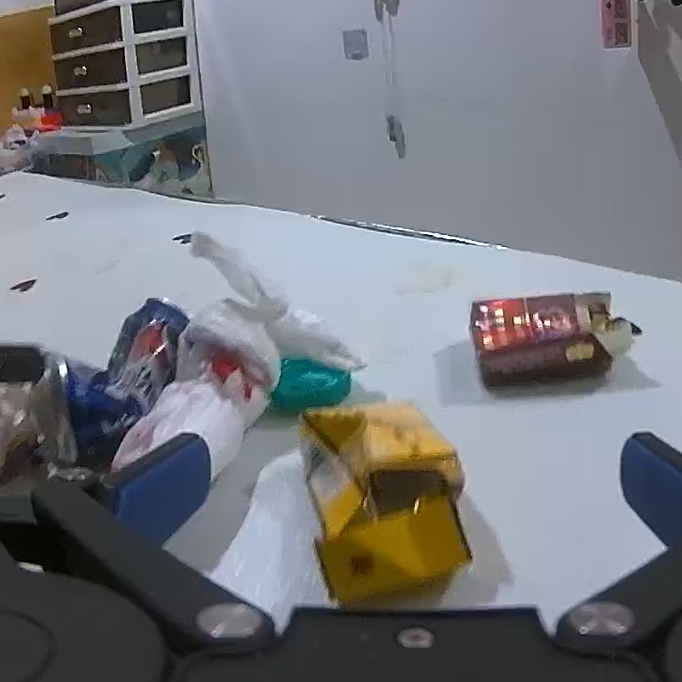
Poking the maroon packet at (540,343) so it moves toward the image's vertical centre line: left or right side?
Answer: right
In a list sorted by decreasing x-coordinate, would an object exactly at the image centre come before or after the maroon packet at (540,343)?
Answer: after
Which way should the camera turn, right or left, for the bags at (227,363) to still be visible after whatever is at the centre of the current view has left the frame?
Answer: left
